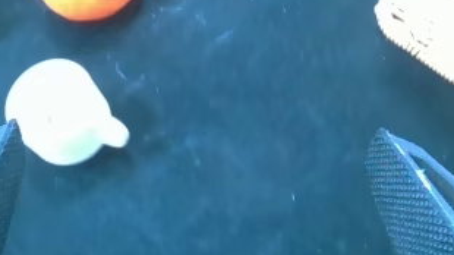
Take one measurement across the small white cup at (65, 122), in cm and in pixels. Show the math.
True size ≈ 6.5 cm
Edge pixels: (28, 69), (90, 158)
Size in the image = √((90 − 28)² + (158 − 69)²) = 108 px
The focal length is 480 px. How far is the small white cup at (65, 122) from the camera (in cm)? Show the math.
Depth = focal length × true size ÷ size in the image = 480 × 6.5 ÷ 108 = 28.9 cm
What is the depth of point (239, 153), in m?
0.276
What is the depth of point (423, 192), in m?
0.105
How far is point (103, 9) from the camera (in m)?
0.318
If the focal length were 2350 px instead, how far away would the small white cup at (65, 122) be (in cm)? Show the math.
Depth = focal length × true size ÷ size in the image = 2350 × 6.5 ÷ 108 = 141.4 cm
